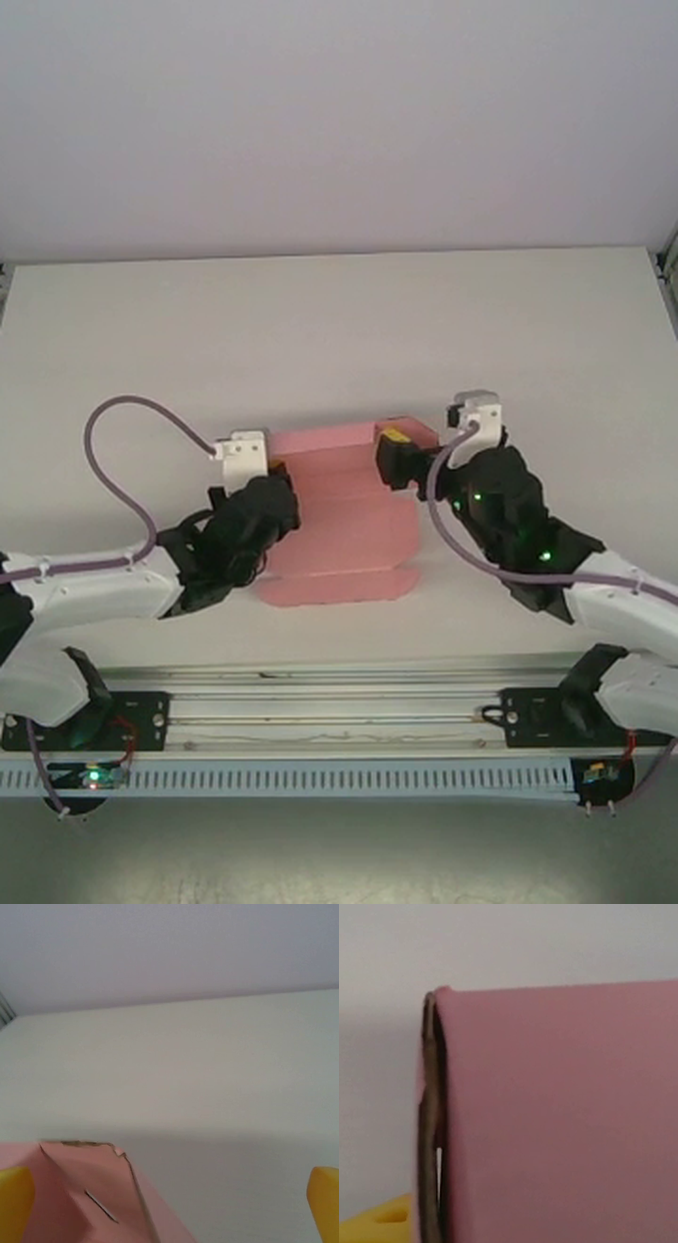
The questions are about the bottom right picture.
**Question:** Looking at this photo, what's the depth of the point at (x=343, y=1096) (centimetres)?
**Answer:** Somewhere near 21 cm.

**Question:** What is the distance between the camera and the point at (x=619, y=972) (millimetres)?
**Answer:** Approximately 333 mm.

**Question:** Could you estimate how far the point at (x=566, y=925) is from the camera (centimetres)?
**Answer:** Around 34 cm.

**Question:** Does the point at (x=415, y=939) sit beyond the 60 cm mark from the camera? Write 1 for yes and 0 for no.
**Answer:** 0

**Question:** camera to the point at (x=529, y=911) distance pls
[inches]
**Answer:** 13 in, roughly.

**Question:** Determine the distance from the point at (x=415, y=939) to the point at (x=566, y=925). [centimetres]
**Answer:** Roughly 12 cm.

